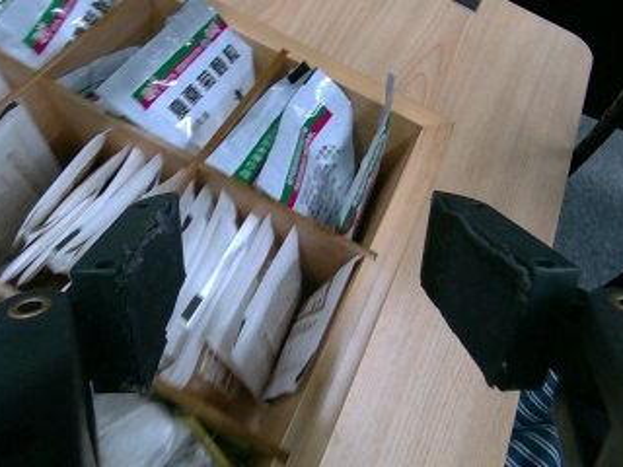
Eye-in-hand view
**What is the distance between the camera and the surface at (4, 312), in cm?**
Approximately 6.6 centimetres.

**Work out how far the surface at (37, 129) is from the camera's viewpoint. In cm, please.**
Approximately 15.3 centimetres.

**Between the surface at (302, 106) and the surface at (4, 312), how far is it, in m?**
Approximately 0.137 metres.

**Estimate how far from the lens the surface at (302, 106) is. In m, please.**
Approximately 0.177 metres.

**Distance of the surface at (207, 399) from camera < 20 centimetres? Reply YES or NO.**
YES.

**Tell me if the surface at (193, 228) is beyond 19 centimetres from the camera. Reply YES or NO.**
NO.

